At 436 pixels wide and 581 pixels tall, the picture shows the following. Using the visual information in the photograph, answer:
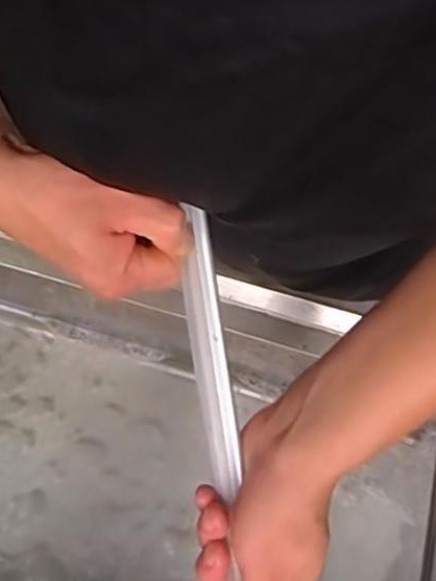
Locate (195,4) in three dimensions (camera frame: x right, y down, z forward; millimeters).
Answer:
(-7, -93, 214)

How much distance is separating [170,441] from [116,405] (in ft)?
0.268

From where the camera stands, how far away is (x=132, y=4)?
221mm

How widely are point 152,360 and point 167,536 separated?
20.7 cm

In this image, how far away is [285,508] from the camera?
360 millimetres

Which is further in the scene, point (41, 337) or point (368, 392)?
point (41, 337)

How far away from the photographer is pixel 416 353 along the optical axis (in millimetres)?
351

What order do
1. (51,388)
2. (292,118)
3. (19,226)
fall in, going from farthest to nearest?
(51,388)
(19,226)
(292,118)

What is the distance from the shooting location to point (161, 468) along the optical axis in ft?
2.647

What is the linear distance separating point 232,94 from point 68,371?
0.637 metres

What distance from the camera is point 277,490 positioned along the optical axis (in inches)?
14.23

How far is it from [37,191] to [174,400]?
519mm

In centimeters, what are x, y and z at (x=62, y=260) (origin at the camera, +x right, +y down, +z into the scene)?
(-8.4, -1.6, 35.6)

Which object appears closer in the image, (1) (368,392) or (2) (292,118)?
(2) (292,118)

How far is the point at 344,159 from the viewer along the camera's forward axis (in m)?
0.266

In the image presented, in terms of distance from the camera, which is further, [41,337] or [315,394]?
[41,337]

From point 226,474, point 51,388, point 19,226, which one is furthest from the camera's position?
point 51,388

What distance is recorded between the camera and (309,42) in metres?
0.217

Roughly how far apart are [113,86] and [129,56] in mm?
19

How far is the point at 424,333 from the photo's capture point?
351mm

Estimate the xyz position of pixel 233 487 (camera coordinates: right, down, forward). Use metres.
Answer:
(0.009, 0.117, 0.393)

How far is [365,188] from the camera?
28.3 centimetres

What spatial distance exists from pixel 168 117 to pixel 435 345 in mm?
185
